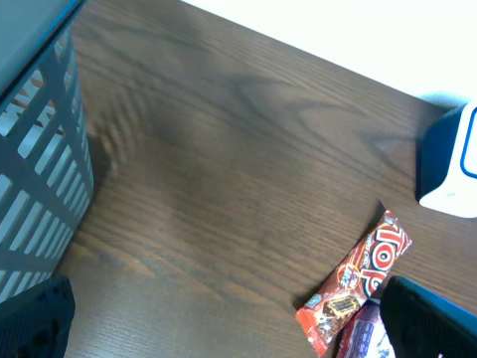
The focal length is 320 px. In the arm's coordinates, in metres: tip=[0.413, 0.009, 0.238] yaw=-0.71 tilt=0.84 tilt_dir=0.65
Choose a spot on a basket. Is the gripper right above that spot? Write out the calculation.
Basket: pixel (0, 167)
Where the gripper would land: (169, 298)
Gap right in the image ≈ -0.088 m
Gap up in the image ≈ 0.051 m
Image right, in the arm's axes = (cos(yaw), sin(yaw)) = (cos(-0.71), sin(-0.71)) = (0.758, -0.652)
Image up, in the arm's axes = (-sin(yaw), cos(yaw)) = (0.652, 0.758)
Move = gap right · image right + gap up · image up = -0.088 · (0.758, -0.652) + 0.051 · (0.652, 0.758) = (-0.033, 0.096) m
New position = tip + move = (0.413, 0.009) + (-0.033, 0.096) = (0.380, 0.105) m
Distance to move = √((-0.033)² + 0.096²) = 0.102 m
Lined up (within 0.02 m)? 0.102 ≥ 0.02, so no
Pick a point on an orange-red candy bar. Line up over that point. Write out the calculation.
Orange-red candy bar: pixel (325, 314)
Where the gripper would land: (169, 298)
Gap right in the image ≈ 0.156 m
Gap up in the image ≈ -0.015 m
Image right, in the arm's axes = (cos(yaw), sin(yaw)) = (cos(-0.71), sin(-0.71)) = (0.758, -0.652)
Image up, in the arm's axes = (-sin(yaw), cos(yaw)) = (0.652, 0.758)
Move = gap right · image right + gap up · image up = 0.156 · (0.758, -0.652) + (-0.015) · (0.652, 0.758) = (0.108, -0.113) m
New position = tip + move = (0.413, 0.009) + (0.108, -0.113) = (0.521, -0.104) m
Distance to move = √(0.108² + (-0.113)²) = 0.156 m
Lined up before the move (within 0.02 m)? 0.156 ≥ 0.02, so no
